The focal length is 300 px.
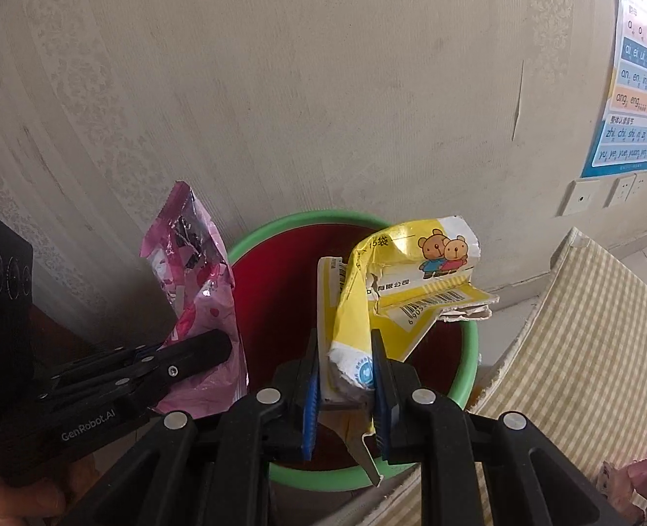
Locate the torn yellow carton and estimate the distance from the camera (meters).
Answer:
[390, 279], 0.122 meters

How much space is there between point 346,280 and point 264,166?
25.3cm

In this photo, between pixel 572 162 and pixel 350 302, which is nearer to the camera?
pixel 350 302

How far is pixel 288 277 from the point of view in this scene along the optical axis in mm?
344

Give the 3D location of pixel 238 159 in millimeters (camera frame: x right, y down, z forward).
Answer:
(-95, -113, 309)

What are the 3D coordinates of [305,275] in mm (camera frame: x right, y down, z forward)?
(-21, 15, 350)

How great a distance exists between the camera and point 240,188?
33.9 cm

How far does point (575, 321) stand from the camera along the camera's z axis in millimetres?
197

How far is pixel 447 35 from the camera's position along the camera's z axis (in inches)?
8.57

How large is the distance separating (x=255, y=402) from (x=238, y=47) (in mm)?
280

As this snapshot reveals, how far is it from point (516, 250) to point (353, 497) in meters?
0.541

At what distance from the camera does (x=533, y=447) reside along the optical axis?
0.049m

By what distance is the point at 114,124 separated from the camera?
0.788ft

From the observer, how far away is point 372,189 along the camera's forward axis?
1.201 ft

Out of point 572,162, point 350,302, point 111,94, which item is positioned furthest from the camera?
point 572,162

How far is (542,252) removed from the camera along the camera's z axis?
0.534 meters

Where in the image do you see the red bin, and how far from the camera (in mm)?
(283,287), 350 mm

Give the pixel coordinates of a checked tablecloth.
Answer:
[611,352]

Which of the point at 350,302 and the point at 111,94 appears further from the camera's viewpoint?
the point at 111,94

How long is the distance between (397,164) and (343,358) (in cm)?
30.5
